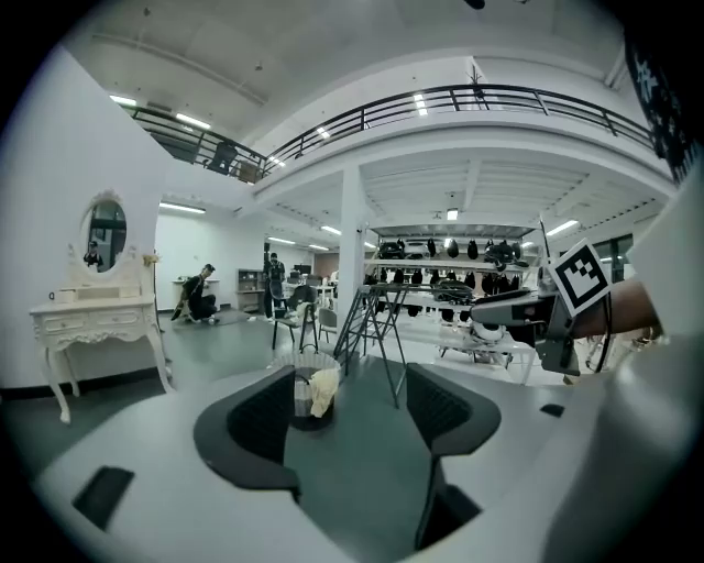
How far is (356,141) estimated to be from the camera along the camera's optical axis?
170.9 centimetres

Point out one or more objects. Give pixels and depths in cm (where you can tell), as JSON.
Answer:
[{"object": "back wall", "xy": [182, 239]}, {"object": "cream cloth", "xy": [325, 390], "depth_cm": 78.2}]

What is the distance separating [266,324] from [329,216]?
3.152 meters

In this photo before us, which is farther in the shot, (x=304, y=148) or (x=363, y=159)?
(x=304, y=148)

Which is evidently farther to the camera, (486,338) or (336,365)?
(486,338)

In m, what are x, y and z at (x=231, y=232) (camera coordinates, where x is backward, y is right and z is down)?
(-3.645, -3.092, -1.332)

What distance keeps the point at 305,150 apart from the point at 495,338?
13.670ft

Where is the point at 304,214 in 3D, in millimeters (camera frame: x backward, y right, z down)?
(-4271, -1300, -1899)

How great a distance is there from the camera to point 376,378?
1.433m

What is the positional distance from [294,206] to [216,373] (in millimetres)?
3721

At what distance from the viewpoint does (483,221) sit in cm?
132.0

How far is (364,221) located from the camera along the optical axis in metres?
2.019

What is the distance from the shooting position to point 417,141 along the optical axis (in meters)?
1.460

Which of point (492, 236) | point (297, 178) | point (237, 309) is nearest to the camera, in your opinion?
point (492, 236)

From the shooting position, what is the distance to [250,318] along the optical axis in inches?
118.54

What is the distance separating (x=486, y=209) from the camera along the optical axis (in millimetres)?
2805

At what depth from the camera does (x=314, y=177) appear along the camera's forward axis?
7.142ft

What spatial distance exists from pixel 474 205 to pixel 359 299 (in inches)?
135.50
